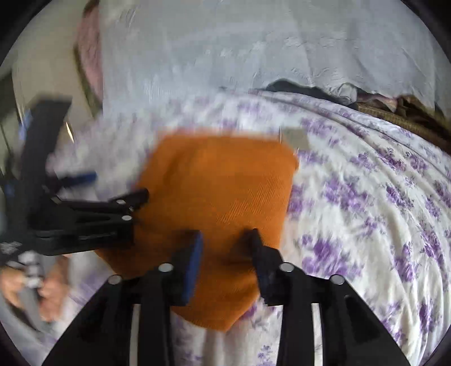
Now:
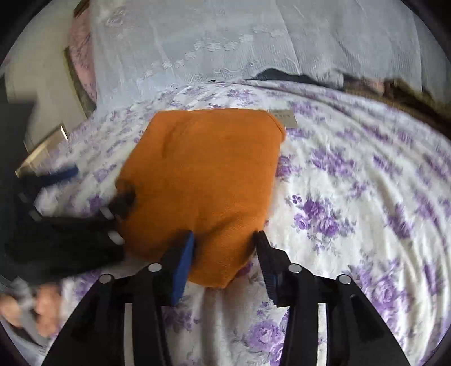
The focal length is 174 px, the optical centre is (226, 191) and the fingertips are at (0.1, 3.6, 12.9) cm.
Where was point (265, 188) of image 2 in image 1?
[276, 225]
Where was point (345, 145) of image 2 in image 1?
[359, 173]
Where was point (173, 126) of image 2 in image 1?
[179, 152]
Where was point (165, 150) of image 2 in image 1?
[170, 180]
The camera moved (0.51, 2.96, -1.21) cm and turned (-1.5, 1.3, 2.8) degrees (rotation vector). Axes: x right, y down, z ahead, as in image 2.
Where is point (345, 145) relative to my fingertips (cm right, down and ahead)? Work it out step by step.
In image 1: (359, 173)
Lens distortion: too large to triangulate
Depth ≈ 21.0 cm
Right of the camera ≈ 17.9 cm
Down from the camera ≈ -7.0 cm
Offset = (right, down, depth) - fingertips = (17.9, -7.0, 21.0) - (0.1, 3.6, 12.9) = (17.8, -10.6, 8.1) cm
Between the fingers? no
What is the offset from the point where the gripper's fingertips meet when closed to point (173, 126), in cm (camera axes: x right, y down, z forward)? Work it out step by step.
In image 1: (179, 152)
Lens distortion: too large to triangulate
Depth ≈ 19.9 cm
Right of the camera ≈ -6.6 cm
Down from the camera ≈ -8.1 cm
Offset = (right, down, depth) - fingertips = (-6.6, -8.1, 19.9) - (0.1, 3.6, 12.9) = (-6.7, -11.7, 7.0) cm
Between the fingers? no
